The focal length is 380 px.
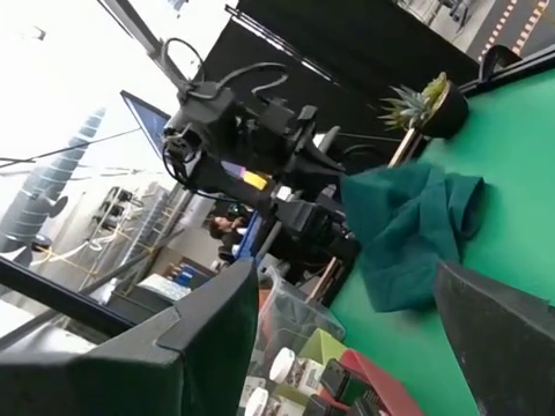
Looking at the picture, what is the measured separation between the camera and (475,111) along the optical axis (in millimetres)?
606

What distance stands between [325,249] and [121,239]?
4.47 metres

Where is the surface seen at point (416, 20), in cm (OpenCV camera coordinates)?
(88.3, -119.1, 229.3)

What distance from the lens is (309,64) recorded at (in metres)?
2.41

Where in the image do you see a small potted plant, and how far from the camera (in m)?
[430,103], 0.624 m

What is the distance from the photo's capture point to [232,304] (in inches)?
3.21

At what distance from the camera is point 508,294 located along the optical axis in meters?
0.08

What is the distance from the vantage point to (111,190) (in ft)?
15.23

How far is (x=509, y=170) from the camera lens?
434mm

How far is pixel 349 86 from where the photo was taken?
243.9 centimetres

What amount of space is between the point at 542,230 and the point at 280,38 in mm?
2331

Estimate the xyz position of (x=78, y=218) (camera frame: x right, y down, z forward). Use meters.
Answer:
(-2.275, 0.127, 4.515)

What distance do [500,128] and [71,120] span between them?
399.5 centimetres

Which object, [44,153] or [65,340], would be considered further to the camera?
[65,340]

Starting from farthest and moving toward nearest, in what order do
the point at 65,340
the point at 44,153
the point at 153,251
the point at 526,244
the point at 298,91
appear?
the point at 153,251 → the point at 65,340 → the point at 44,153 → the point at 298,91 → the point at 526,244

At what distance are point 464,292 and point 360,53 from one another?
2548 mm

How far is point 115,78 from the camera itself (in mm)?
3785

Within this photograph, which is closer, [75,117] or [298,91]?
[298,91]
